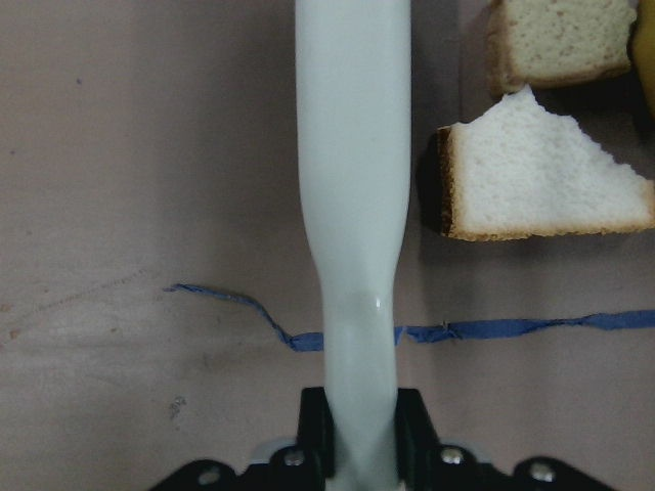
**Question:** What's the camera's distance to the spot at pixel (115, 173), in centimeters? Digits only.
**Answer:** 24.1

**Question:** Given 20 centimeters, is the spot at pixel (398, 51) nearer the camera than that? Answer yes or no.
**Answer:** Yes

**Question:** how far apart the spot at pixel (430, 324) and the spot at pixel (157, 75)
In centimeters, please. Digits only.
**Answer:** 19.1

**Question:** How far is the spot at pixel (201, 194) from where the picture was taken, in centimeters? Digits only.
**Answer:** 24.4

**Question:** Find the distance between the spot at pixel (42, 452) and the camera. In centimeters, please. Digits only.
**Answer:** 24.8

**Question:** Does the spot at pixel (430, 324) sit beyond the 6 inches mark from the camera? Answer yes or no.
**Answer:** Yes

